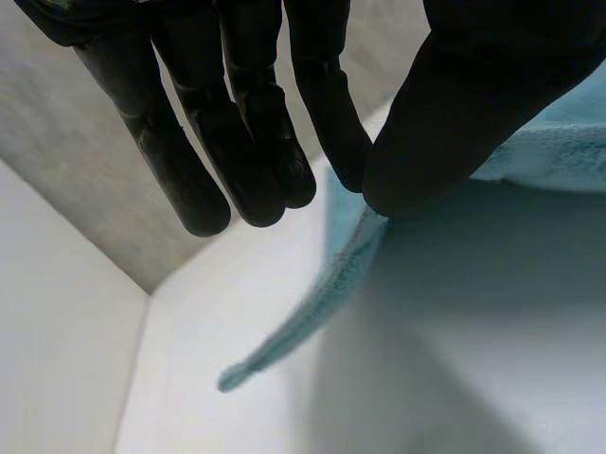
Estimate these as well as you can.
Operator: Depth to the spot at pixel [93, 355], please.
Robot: approx. 468 millimetres
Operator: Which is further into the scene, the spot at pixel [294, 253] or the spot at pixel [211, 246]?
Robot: the spot at pixel [211, 246]
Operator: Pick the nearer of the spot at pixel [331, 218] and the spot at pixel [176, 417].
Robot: the spot at pixel [176, 417]
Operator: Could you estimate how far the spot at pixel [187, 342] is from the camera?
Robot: approx. 496 millimetres
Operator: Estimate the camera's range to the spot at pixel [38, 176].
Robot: approx. 611 millimetres
